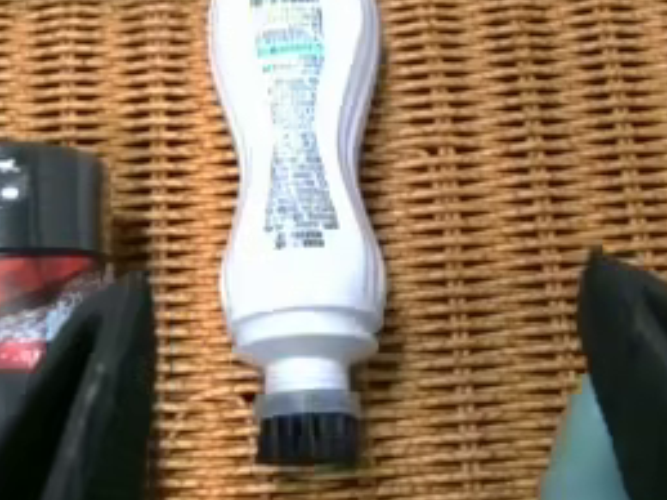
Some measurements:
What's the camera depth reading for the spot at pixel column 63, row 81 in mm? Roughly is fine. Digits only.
264
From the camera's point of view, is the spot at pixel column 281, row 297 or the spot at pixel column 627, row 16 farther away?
spot at pixel column 627, row 16
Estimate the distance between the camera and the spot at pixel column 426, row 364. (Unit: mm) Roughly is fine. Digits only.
233
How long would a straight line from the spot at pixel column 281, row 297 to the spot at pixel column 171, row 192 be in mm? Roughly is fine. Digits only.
63
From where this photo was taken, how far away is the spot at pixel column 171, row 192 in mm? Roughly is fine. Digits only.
253
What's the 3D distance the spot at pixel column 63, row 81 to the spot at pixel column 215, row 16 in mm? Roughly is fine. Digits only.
55
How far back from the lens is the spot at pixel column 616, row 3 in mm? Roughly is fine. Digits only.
278
